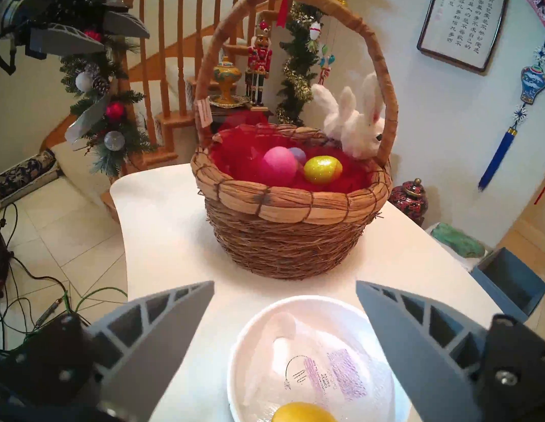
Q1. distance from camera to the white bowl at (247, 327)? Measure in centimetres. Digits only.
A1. 19.0

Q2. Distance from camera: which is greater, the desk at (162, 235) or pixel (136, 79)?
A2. pixel (136, 79)

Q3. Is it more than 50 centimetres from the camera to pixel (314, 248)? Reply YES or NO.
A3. NO

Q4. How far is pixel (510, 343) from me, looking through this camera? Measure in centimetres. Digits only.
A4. 4.6

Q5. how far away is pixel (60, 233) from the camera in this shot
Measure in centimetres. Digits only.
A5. 130.5

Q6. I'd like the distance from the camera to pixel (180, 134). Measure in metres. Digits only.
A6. 1.386

